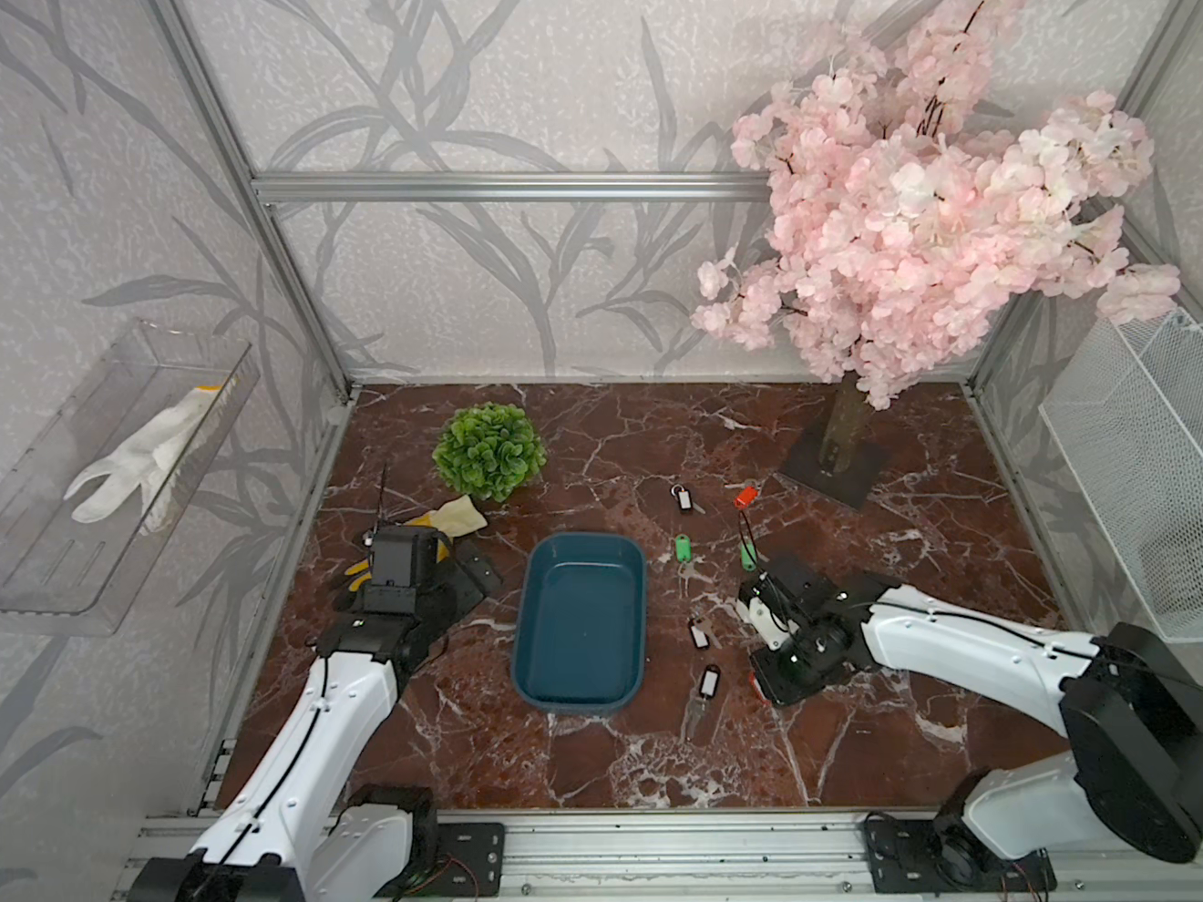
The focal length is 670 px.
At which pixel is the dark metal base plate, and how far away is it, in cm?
(855, 485), 108.4 cm
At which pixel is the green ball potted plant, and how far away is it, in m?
(491, 451), 0.958 m
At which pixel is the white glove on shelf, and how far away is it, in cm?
(153, 463), 64.6 cm
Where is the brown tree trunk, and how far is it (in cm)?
(836, 453), 105.4 cm
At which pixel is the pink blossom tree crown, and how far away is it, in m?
(885, 266), 0.670 m
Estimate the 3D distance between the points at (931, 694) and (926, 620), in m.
0.380
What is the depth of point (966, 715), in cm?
85.7
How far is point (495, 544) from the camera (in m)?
1.022
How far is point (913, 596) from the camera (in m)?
0.605
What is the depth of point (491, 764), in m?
0.819
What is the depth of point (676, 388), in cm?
123.2
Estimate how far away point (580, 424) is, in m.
1.176
